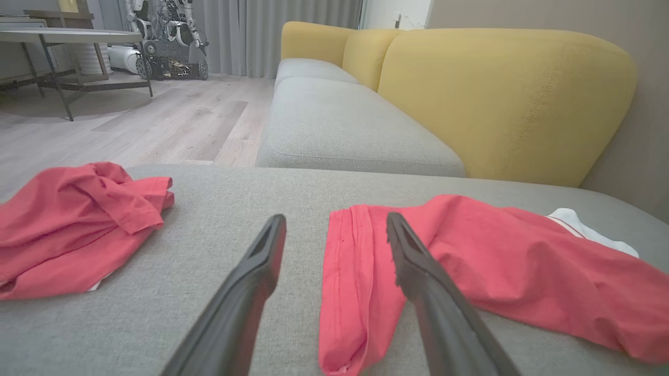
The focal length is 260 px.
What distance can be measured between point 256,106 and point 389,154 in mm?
1840

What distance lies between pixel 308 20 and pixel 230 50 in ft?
3.50

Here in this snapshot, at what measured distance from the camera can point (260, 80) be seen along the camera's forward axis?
3.24 meters

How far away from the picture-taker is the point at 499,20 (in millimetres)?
1048

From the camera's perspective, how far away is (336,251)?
0.27m

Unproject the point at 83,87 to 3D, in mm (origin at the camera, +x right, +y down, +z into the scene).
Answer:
(-1741, -773, 1671)

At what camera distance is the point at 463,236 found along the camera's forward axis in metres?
0.29

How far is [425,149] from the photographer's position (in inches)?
27.40

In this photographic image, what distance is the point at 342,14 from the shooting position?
3.20 meters

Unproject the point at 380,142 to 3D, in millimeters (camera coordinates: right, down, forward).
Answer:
(121, -151, 678)

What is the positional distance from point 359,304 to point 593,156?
833 millimetres

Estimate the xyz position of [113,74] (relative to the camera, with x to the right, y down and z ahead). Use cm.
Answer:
(-230.9, -130.7, 254.9)

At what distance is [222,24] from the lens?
10.024ft

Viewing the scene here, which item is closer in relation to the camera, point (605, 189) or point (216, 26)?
point (605, 189)

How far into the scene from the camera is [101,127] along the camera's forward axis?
139.3cm

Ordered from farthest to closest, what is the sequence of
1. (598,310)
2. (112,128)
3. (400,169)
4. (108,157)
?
(112,128) > (108,157) > (400,169) > (598,310)

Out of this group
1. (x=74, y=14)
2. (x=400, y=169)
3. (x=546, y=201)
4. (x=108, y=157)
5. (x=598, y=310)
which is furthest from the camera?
(x=74, y=14)

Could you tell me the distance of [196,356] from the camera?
5.1 cm

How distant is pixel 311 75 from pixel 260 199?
1502 mm

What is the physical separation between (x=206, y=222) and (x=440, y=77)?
0.94 meters

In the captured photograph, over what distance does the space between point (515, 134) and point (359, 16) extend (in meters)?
3.41

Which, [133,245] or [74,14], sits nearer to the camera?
[133,245]

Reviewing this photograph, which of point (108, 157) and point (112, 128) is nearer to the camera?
point (108, 157)
